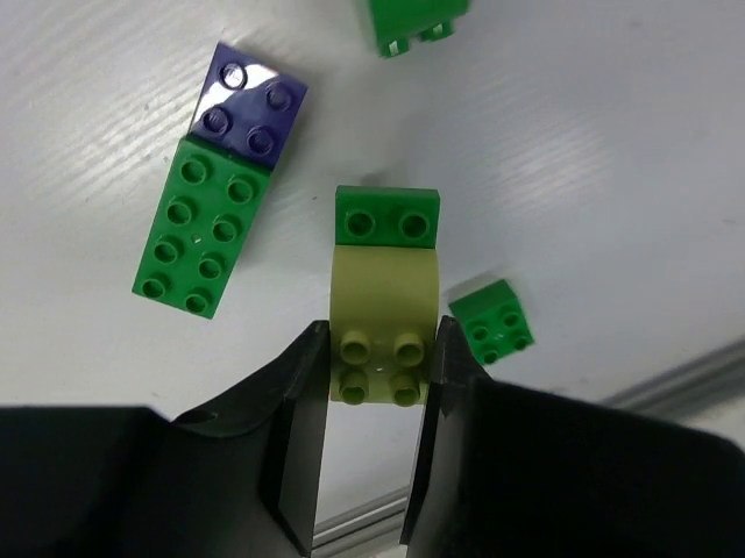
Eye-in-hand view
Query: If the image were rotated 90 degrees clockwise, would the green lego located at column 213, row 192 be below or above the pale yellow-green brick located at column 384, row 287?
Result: above
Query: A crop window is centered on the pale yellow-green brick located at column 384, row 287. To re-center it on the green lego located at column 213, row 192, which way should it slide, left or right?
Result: left
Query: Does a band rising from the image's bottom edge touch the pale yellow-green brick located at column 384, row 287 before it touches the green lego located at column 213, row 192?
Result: yes
